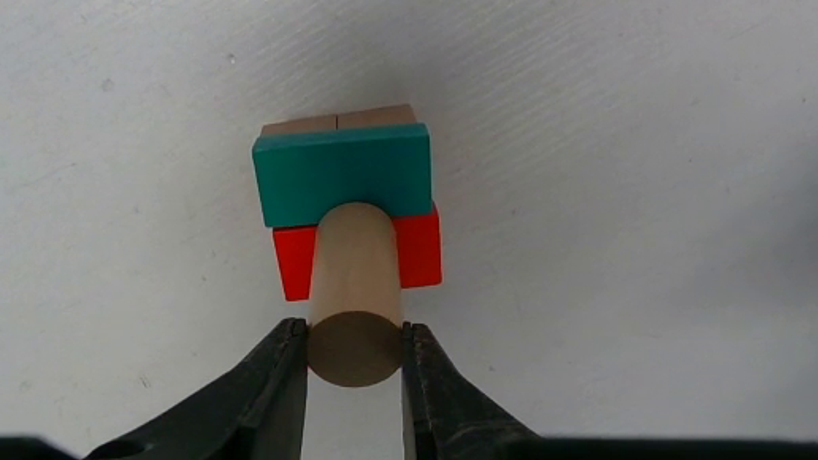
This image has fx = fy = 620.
Is the short tan cylinder narrow enough to fit between the fingers when they open to 5 cm?
[a] Yes
[b] No
a
Which way does the short tan cylinder have to go in the picture to reach the teal block at [311, 173]? Up or down?
[a] up
[b] down
a
Which direction on screen, down or up, brings the short tan cylinder to the red block at [419, 245]?
[a] down
[b] up
b
